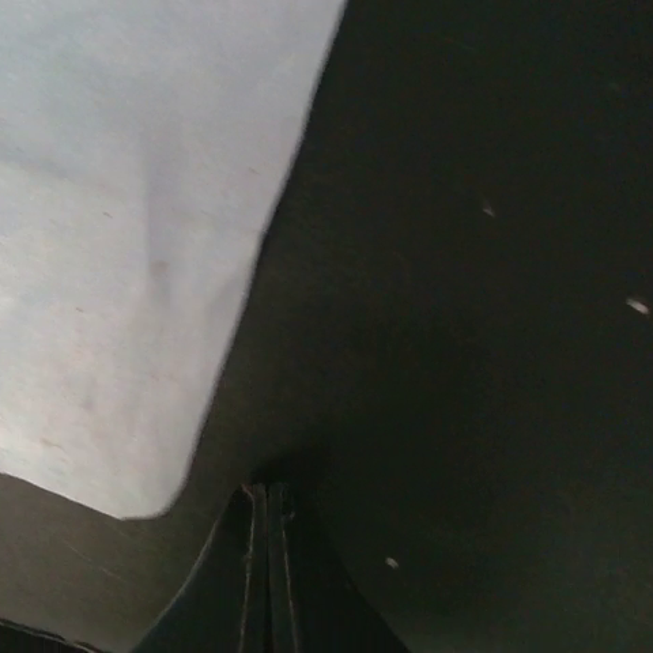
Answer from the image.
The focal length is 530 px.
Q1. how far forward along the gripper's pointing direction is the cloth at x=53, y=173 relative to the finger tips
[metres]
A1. about 0.023 m

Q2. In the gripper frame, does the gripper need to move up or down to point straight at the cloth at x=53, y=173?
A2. up

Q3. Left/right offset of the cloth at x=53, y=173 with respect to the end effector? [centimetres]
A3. left by 3.8 cm

